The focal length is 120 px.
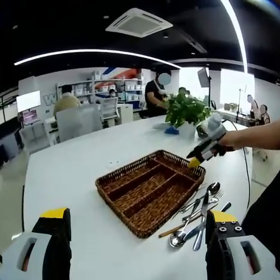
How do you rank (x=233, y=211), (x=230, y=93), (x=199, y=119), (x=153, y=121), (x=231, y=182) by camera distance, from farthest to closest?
(x=230, y=93) > (x=153, y=121) > (x=199, y=119) > (x=231, y=182) > (x=233, y=211)

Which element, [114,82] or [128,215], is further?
[114,82]

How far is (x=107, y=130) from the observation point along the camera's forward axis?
3.551 ft

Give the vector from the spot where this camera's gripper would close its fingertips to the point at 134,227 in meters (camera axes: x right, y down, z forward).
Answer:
(-0.012, 0.144, 0.116)

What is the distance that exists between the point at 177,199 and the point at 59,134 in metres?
1.124

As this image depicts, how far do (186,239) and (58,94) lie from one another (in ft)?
15.384

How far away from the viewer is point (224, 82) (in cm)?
377.4

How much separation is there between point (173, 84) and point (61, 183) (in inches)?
243.81

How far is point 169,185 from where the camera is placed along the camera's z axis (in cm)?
40.6

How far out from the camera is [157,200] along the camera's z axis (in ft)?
1.176

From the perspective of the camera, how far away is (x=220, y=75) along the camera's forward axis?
382.2 cm

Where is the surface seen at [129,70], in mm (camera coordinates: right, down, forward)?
(-439, -3046, 4785)

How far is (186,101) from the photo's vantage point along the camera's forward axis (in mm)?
776

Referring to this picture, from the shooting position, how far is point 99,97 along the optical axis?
4191 mm

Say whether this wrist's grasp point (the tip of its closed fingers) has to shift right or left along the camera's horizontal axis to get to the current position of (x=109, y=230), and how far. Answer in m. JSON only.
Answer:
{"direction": "left", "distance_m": 0.081}

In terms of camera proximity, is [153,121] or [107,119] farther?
[107,119]

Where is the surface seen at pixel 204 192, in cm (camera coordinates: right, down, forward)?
(23.4, 18.8, 37.5)

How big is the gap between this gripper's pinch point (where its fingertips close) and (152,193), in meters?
0.259

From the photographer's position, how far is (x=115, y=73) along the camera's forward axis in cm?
443.6

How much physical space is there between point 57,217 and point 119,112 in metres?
3.088

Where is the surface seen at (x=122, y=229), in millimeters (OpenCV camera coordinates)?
(-47, 239, 265)

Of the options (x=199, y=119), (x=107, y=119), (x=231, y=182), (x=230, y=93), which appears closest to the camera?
(x=231, y=182)

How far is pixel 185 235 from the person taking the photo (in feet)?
0.764

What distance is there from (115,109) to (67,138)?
1.989 m

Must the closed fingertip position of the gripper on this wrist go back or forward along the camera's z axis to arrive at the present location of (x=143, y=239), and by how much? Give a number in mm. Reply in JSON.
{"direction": "forward", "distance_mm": 118}

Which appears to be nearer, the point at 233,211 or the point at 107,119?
the point at 233,211

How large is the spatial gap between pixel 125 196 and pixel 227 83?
216.73 inches
